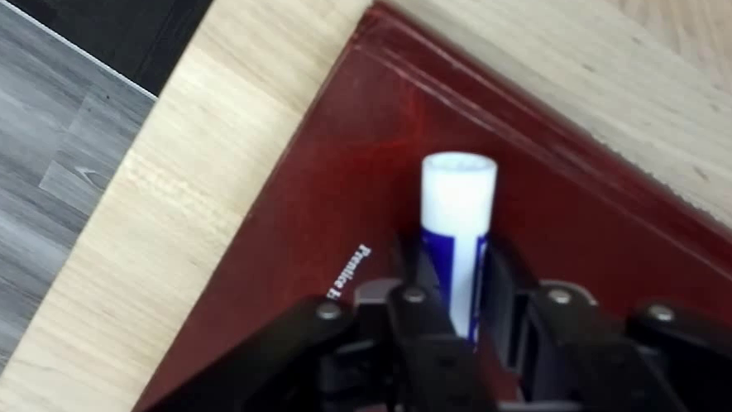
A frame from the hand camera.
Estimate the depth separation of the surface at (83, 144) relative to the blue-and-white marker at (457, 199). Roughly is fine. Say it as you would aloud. Nine hundred twenty millimetres
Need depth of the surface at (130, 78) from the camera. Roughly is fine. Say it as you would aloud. One thousand forty-four millimetres
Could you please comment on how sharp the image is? Somewhat blurry, especially the gripper.
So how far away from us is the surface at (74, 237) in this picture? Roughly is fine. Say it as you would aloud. One thousand one hundred thirty-six millimetres
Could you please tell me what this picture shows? A black robotic gripper is holding a white and blue cylindrical object, which looks like a marker or glue stick, over a dark red book on a light wooden surface.
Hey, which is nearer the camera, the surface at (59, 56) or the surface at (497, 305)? The surface at (497, 305)
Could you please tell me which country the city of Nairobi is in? Kenya.
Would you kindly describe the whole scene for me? A dark red hardcover book with small white lettering lies on a pale wooden surface, and black gripper fingers reach in from the bottom edge around a white and blue cylindrical object. Grey wood-look flooring is visible at the left, with a black area in the upper left corner.
